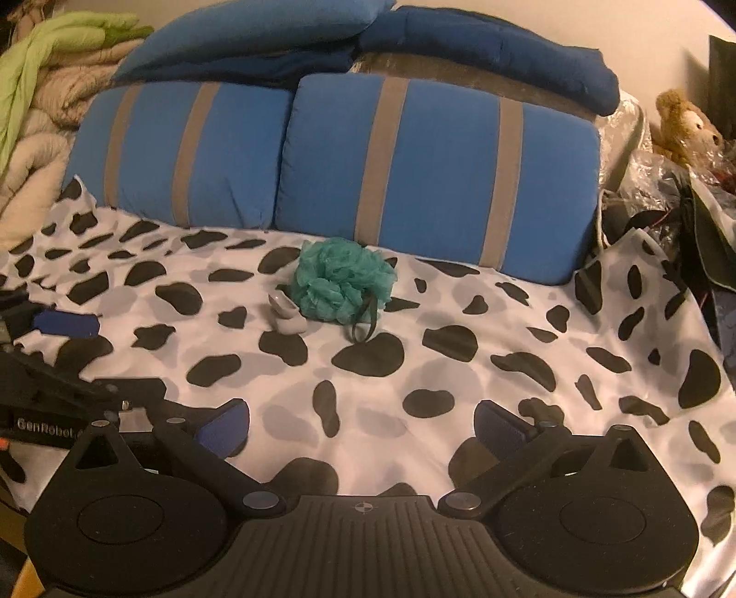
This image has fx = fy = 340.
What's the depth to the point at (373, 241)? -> Roughly 0.587 m
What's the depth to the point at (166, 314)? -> Roughly 0.403 m
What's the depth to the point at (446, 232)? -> Roughly 0.556 m
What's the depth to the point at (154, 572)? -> Roughly 0.034 m
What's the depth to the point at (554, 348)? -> Roughly 0.386 m
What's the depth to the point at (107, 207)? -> Roughly 0.604 m
